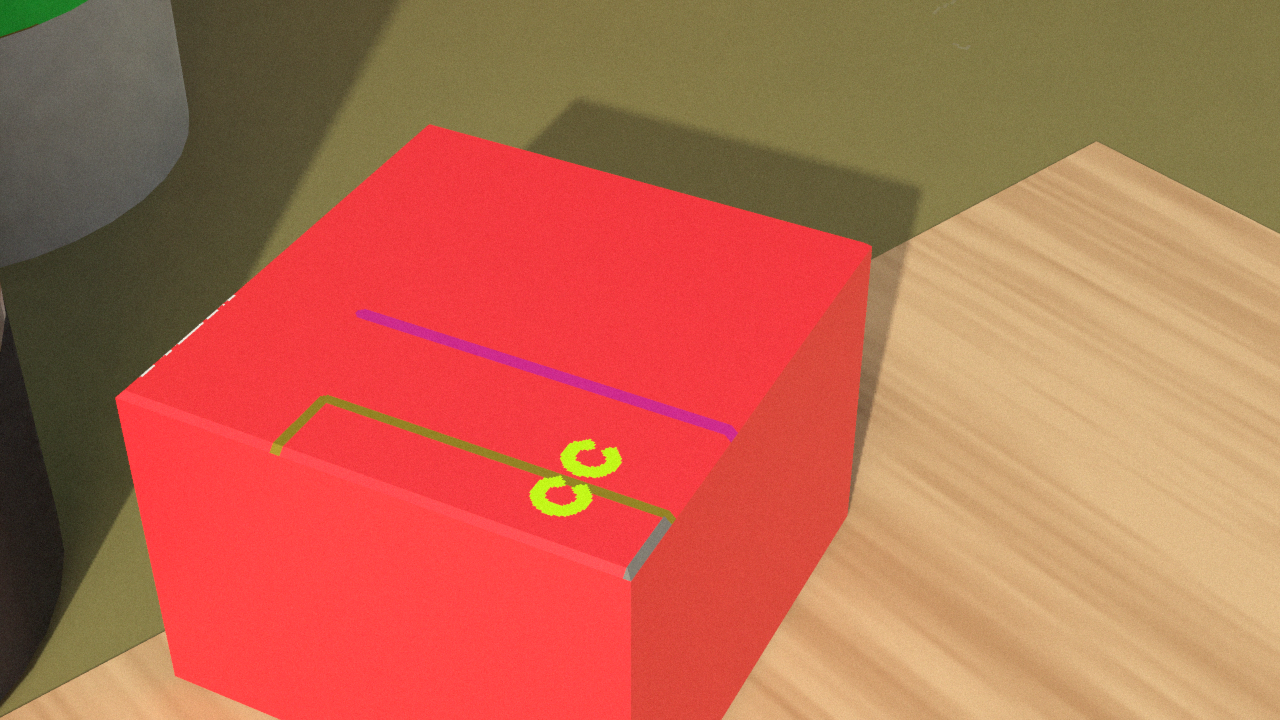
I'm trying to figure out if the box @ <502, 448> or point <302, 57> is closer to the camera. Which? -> the box @ <502, 448>
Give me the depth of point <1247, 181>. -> 0.337 metres
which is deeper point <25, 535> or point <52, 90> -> point <52, 90>
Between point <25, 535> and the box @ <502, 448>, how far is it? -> 0.072 metres
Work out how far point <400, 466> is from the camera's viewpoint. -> 0.203 metres
